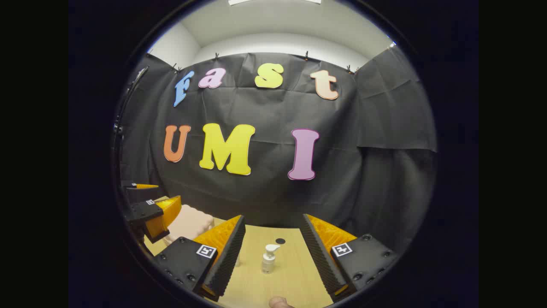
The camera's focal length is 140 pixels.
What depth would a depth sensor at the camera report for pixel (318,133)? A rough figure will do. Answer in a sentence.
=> From the viewpoint of this photo, pixel (318,133) is 30 inches away.
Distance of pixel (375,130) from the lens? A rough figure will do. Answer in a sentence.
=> Looking through the camera, pixel (375,130) is about 27 inches away.
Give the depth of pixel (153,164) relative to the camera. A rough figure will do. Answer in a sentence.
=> Looking through the camera, pixel (153,164) is about 34 inches away.
